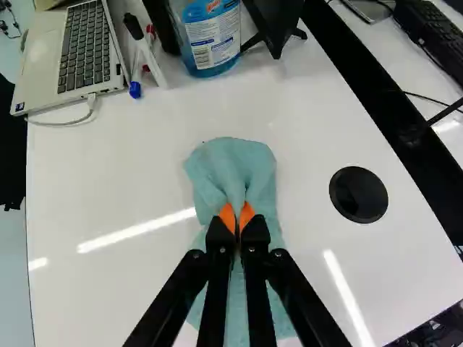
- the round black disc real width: 9.2 cm
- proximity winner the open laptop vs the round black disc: the round black disc
